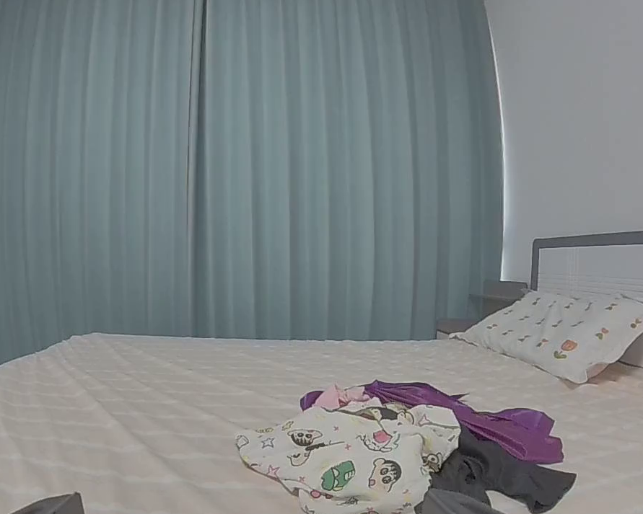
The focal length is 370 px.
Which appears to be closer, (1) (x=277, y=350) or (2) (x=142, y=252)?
(1) (x=277, y=350)

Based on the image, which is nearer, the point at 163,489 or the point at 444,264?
the point at 163,489

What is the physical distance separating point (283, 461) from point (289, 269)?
55.20 inches

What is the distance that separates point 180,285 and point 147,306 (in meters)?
0.208

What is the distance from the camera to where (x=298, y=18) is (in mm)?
1898

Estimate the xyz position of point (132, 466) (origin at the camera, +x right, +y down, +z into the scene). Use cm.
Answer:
(-26.6, 29.8, 43.6)

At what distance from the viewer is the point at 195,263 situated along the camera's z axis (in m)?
1.778

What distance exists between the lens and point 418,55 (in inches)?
77.87

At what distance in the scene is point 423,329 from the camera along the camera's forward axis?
1.955 m

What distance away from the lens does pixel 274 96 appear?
1863mm

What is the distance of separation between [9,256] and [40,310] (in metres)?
0.370

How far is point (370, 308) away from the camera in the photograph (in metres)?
1.895

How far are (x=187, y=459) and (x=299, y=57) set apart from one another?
195.8 centimetres

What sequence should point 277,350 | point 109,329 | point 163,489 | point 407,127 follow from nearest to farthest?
point 163,489 < point 277,350 < point 109,329 < point 407,127

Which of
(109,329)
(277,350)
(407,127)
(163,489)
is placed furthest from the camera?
(407,127)

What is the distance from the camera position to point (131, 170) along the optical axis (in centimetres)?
175.3

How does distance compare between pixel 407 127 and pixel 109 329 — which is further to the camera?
pixel 407 127

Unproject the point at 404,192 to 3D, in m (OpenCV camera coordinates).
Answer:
(0.424, -0.330, 1.937)

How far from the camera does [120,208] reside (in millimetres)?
1739

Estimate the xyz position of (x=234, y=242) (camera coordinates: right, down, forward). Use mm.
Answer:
(-421, -76, 1809)

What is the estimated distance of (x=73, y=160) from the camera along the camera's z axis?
5.629ft

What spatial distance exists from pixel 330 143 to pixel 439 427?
5.295ft

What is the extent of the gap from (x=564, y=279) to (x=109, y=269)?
6.866ft
